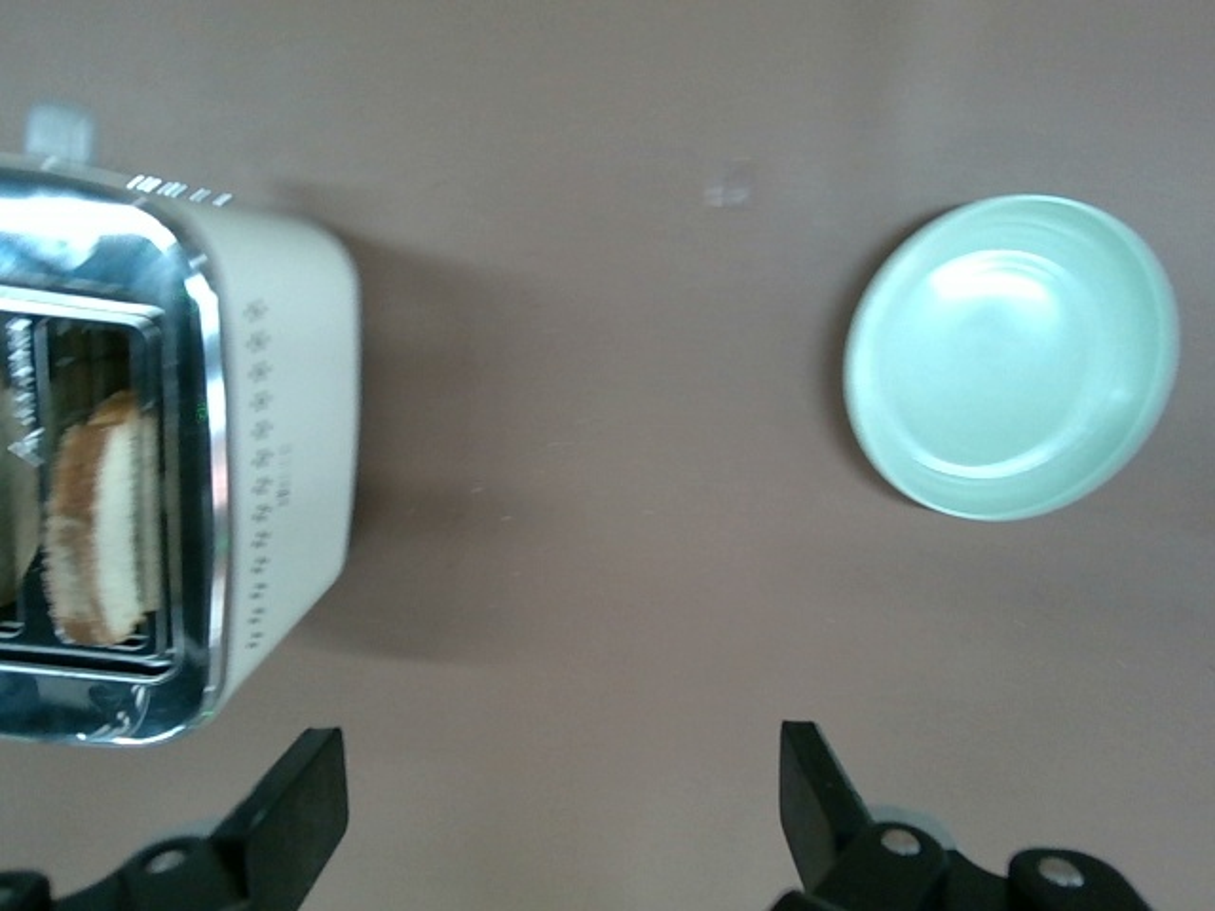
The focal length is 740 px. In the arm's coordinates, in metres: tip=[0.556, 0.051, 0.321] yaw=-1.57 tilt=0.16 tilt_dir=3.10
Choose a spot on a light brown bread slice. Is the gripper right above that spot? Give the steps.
Light brown bread slice: at (99, 517)
Where the gripper would land: (600, 434)
Offset right in the picture ≈ -0.184 m
Offset up in the picture ≈ 0.017 m (as if seen from straight overhead; perspective puts the point's pixel below the landing spot)
Picture right, in the arm's axes = (cos(yaw), sin(yaw)) = (cos(-1.57), sin(-1.57)) = (0.001, -1.000)
Picture up, in the arm's axes = (-sin(yaw), cos(yaw)) = (1.000, 0.001)
Move = offset right * picture right + offset up * picture up = -0.184 * (0.001, -1.000) + 0.017 * (1.000, 0.001) = (0.017, 0.184) m
New position = tip + move = (0.556, 0.051) + (0.017, 0.184) = (0.573, 0.235) m
Distance to move = sqrt(0.017^2 + 0.184^2) = 0.185 m
Lined up (within 0.02 m)? 0.185 >= 0.02, so no
